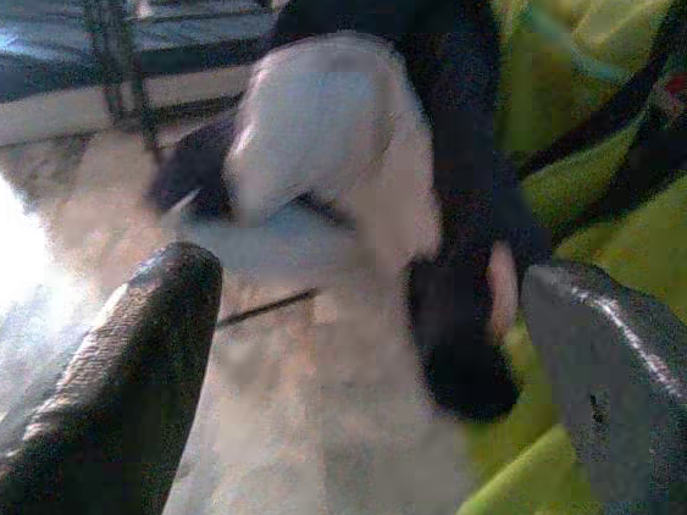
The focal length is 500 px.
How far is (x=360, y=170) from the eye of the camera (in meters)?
0.299

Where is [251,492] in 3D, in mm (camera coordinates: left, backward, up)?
(142, -779, -365)

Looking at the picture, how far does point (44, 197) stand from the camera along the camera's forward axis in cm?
116.5

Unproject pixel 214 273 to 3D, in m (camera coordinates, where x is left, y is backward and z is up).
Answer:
(0.025, -0.094, -0.003)

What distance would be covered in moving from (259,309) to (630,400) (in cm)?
98.3

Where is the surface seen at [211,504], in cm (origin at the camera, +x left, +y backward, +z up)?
(20.0, -75.9, -37.5)

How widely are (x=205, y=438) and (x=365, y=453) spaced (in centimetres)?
26.9

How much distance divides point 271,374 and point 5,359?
0.465 metres

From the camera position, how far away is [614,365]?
6.9 cm

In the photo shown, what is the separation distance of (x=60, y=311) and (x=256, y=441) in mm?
462

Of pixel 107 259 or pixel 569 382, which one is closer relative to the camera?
pixel 569 382

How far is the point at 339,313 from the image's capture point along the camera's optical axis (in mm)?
1053

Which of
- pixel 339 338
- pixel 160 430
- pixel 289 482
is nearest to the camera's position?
pixel 160 430

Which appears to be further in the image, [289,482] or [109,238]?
[109,238]

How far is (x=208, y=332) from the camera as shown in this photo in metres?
0.090

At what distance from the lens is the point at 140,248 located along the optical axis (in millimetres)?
1095

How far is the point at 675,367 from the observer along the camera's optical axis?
2.41 inches

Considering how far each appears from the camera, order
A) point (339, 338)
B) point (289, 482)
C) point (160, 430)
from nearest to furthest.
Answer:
point (160, 430) < point (289, 482) < point (339, 338)

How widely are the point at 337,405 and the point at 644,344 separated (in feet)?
2.878

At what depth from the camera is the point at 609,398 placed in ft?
0.233

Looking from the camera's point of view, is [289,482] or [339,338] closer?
[289,482]

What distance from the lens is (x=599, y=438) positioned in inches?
2.89
